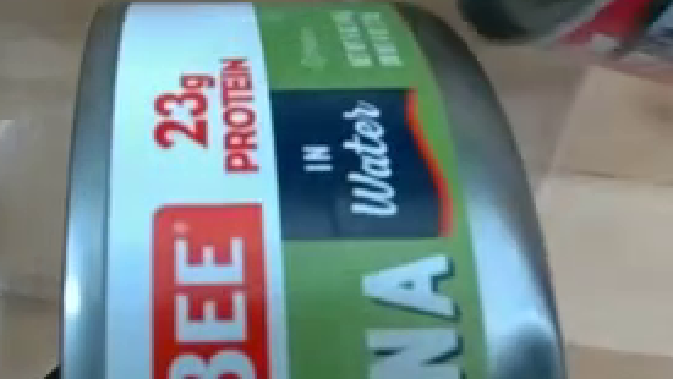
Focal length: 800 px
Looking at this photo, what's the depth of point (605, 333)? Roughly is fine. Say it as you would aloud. Two hundred eighteen millimetres.
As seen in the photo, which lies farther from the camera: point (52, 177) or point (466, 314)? Point (52, 177).
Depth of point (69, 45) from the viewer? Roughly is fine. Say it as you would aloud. One hundred seventy-three millimetres.
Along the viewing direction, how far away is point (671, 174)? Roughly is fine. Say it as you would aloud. One hundred ninety-nine millimetres.
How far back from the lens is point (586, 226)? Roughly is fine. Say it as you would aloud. Two hundred three millimetres.
